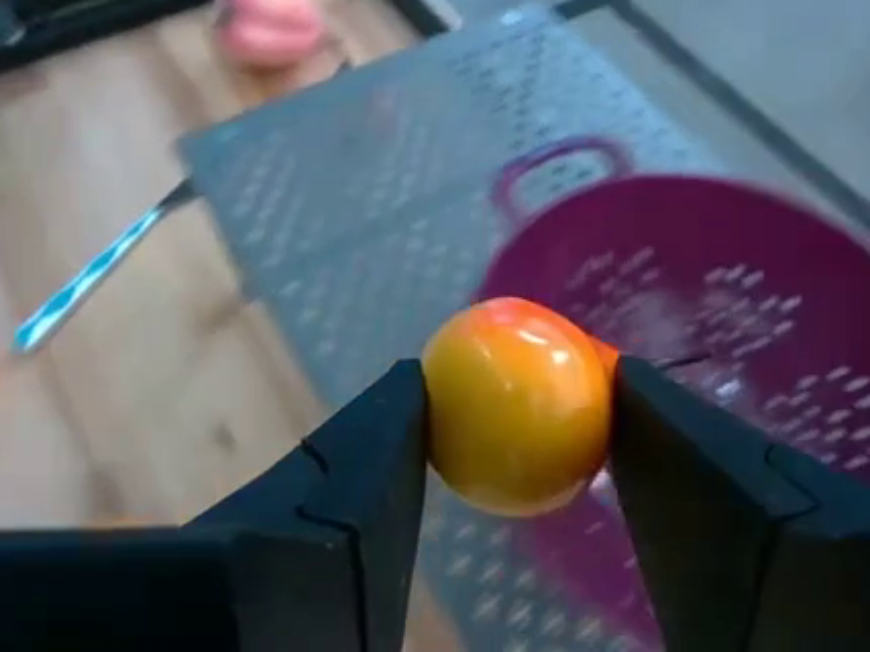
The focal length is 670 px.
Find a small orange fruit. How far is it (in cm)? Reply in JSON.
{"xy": [514, 363], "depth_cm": 9.5}
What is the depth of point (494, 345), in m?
0.10
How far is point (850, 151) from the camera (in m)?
1.69
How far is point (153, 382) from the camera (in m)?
0.39
